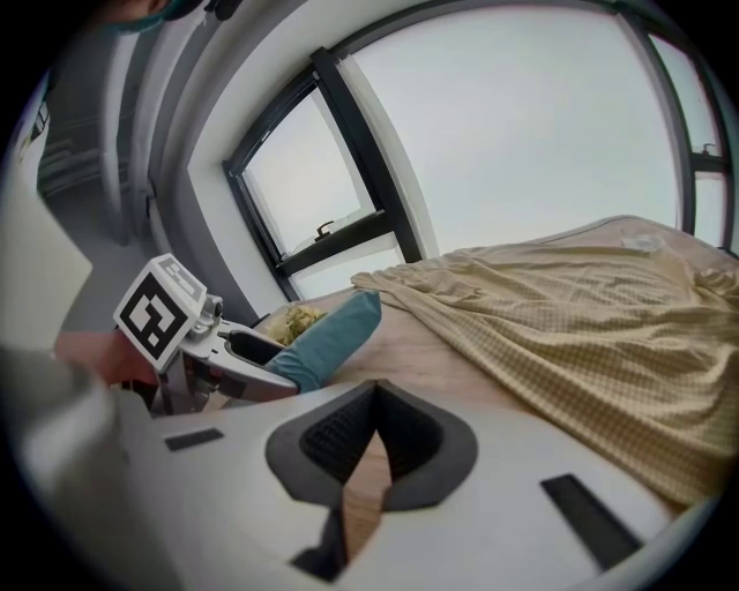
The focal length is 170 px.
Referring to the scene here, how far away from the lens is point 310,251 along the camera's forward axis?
96.9cm

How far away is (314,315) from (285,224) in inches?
36.85

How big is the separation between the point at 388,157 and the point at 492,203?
1.517 ft

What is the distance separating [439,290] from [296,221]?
3.306ft

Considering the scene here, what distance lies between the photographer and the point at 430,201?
26.81 inches

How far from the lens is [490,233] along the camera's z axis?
2.127 feet

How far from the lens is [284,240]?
3.534 ft

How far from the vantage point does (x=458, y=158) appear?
1.812ft

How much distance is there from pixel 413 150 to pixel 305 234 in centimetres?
74.9

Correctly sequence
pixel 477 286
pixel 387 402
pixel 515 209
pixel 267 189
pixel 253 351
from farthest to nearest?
pixel 267 189 → pixel 515 209 → pixel 477 286 → pixel 253 351 → pixel 387 402

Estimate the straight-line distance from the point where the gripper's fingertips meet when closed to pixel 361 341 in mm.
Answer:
109

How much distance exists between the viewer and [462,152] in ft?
1.758

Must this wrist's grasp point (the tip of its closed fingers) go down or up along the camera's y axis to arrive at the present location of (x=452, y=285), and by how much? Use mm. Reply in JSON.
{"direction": "up", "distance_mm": 64}

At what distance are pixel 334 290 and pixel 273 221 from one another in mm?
628

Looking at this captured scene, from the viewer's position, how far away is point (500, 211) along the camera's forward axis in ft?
1.930

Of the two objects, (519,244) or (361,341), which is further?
(519,244)

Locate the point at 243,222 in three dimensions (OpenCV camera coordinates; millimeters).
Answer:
(-857, -462, 943)

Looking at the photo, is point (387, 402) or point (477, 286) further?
point (477, 286)

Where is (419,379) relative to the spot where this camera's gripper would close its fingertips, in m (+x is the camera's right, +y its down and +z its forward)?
(0.055, 0.037, 0.060)

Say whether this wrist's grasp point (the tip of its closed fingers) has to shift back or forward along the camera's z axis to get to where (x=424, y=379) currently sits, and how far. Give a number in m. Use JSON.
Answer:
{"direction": "forward", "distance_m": 0.058}

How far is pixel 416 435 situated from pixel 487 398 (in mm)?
92

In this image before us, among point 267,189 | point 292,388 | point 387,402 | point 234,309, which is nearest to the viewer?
point 387,402

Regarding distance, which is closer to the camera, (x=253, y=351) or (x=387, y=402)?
(x=387, y=402)

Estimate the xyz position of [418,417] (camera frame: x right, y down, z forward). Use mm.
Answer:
(20, 57, 68)

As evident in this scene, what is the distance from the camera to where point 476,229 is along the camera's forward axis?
0.664 meters

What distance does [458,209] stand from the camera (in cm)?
65.3

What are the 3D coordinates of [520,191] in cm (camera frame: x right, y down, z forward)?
(58.9, -40.8, 51.6)
